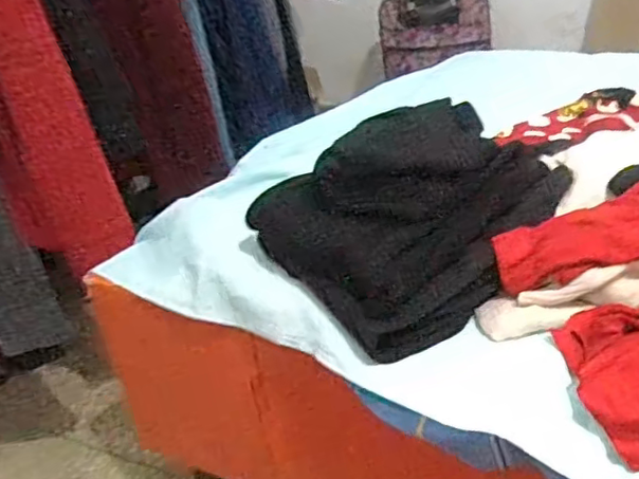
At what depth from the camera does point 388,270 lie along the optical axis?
2.227 feet

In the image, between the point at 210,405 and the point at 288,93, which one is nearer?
the point at 210,405

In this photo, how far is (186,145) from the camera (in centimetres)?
145.9

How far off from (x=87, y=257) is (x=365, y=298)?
2.524ft

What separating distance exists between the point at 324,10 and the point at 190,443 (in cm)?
205.8

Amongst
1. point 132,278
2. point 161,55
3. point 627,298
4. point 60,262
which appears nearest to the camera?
point 627,298

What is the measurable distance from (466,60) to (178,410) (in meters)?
1.083

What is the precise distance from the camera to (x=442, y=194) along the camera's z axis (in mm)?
741

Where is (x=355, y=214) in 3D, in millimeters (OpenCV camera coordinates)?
(43, -27, 710)

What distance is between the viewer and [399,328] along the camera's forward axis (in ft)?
2.140

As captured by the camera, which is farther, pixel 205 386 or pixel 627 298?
pixel 205 386

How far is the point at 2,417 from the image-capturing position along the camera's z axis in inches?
50.38

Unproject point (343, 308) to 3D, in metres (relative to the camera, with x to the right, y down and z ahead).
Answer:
(0.027, 0.070, 0.665)

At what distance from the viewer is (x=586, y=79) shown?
143.6cm

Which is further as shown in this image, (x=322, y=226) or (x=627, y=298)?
(x=322, y=226)

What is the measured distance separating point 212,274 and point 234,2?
0.947m

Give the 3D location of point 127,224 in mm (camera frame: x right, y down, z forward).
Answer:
(-344, -26, 1288)

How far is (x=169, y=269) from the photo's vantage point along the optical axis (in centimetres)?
89.6

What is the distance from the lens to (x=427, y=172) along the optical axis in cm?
75.6

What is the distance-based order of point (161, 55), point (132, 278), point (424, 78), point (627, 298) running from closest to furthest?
point (627, 298), point (132, 278), point (161, 55), point (424, 78)

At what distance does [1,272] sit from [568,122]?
996 millimetres

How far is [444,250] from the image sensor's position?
70.2 cm

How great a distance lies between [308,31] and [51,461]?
186.9cm
